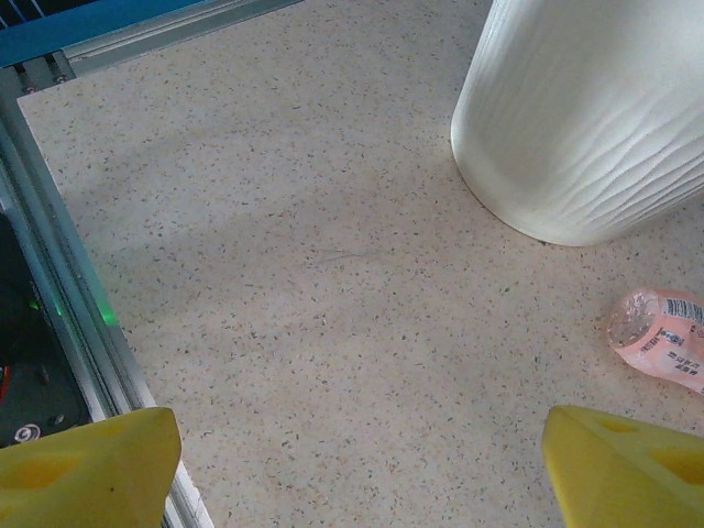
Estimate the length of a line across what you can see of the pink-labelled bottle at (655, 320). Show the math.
True size ≈ 6.8 cm
Edges: (655, 289), (655, 376)
Apparent size = 376 − 289 = 87 px
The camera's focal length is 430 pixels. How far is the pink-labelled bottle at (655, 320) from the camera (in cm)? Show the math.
Depth = focal length × true size / apparent size = 430 × 6.8 / 87 = 33.6 cm
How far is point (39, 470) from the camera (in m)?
0.070
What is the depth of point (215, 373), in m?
0.333
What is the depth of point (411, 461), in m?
0.324
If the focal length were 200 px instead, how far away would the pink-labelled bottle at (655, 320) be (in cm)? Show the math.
Depth = focal length × true size / apparent size = 200 × 6.8 / 87 = 15.6 cm
